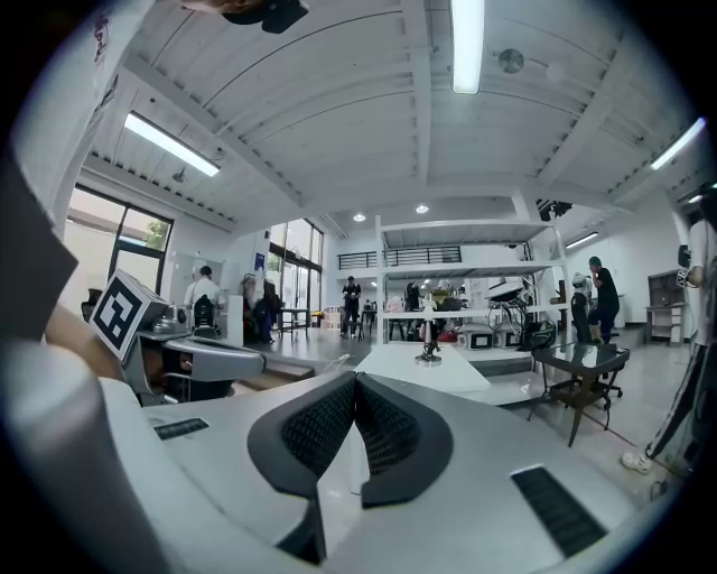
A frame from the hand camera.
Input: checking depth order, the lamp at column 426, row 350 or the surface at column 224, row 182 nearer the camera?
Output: lamp at column 426, row 350
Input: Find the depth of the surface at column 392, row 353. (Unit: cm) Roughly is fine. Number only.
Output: 109
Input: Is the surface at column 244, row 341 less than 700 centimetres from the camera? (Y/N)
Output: Y
